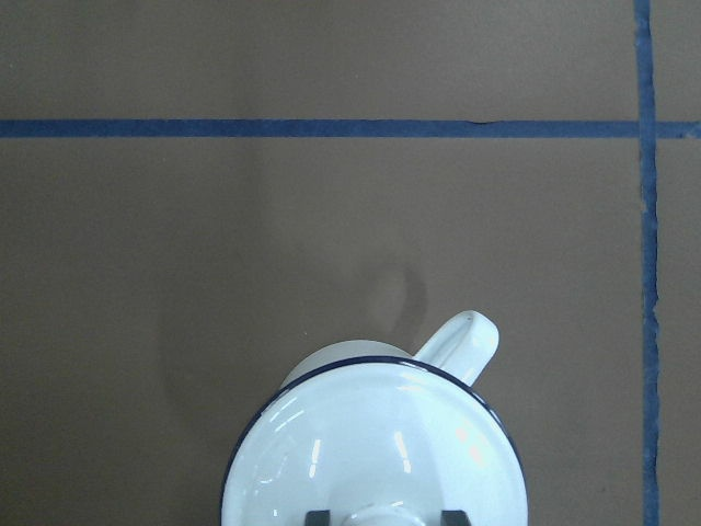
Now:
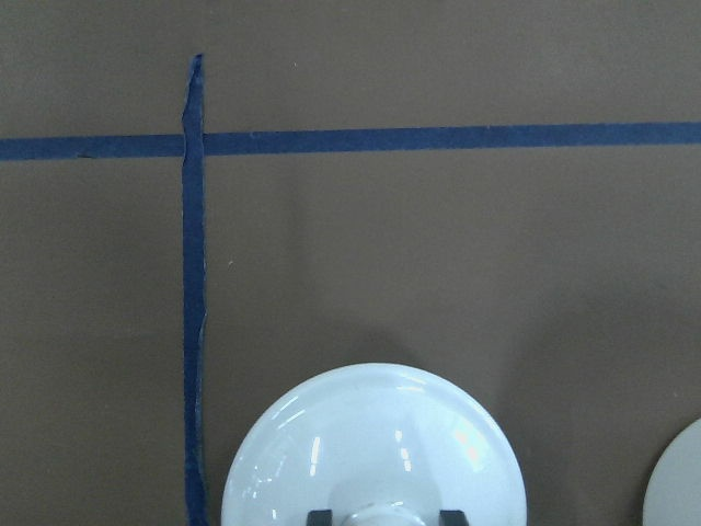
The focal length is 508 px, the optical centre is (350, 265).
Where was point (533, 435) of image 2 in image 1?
[192, 362]
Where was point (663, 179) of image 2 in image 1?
[303, 165]
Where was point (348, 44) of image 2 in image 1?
[55, 50]
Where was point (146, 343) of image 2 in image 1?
out of view
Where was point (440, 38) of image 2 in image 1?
[130, 47]
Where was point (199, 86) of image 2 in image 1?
out of view
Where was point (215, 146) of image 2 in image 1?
out of view
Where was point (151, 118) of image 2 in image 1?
out of view
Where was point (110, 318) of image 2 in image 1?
out of view
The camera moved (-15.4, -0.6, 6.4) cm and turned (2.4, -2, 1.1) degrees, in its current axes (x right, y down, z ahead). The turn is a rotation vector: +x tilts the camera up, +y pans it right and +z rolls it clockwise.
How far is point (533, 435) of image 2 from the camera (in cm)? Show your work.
Match in image 1: (192, 362)
Lens distortion: small
With the camera's turn undone = (192, 362) rotated by (-2.4, 2, -1.1) degrees = (212, 386)
Parallax in x = 212 - 533 = -321 px
Pixels from centre = 212 - 350 = -138 px
Depth = (focal length · move right - pixels from centre · move ahead) / parallax = (508 · (-15.4) - (-138) · 6.4) / (-321) = (-7823.2 - (-883.2)) / (-321) = -6940 / (-321) = 21.6 cm
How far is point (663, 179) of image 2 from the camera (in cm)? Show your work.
Match in image 1: (303, 165)
Lens distortion: small
With the camera's turn undone = (303, 165) rotated by (-2.4, 2, -1.1) degrees = (319, 188)
Parallax in x = 319 - 663 = -344 px
Pixels from centre = 319 - 350 = -31 px
Depth = (focal length · move right - pixels from centre · move ahead) / parallax = (508 · (-15.4) - (-31) · 6.4) / (-344) = (-7823.2 - (-198.4)) / (-344) = -7624.8 / (-344) = 22.2 cm
